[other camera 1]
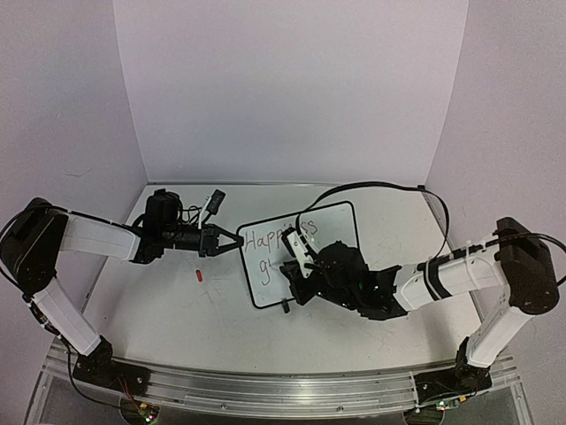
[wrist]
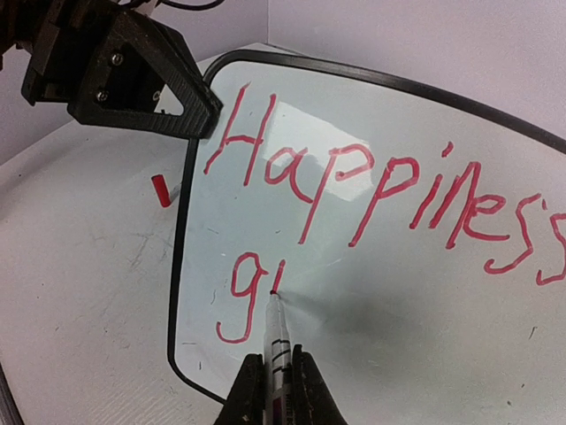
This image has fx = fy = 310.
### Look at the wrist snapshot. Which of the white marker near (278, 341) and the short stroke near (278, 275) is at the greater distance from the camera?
The short stroke is the farther one.

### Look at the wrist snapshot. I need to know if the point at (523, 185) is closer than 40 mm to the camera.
No

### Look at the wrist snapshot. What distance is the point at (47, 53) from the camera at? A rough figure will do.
I'd say 107 mm.

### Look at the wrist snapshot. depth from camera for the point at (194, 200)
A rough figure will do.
The camera is 150 mm from the point at (194, 200).

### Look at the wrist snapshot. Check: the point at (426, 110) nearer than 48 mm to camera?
No

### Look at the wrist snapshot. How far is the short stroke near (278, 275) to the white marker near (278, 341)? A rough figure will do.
That's roughly 45 mm.

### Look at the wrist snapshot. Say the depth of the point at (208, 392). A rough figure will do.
Estimated at 180 mm.

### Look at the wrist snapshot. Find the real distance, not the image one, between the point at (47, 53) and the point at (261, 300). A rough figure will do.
Estimated: 168 mm.

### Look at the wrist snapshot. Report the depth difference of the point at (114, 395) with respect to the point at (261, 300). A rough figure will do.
Roughly 42 mm.

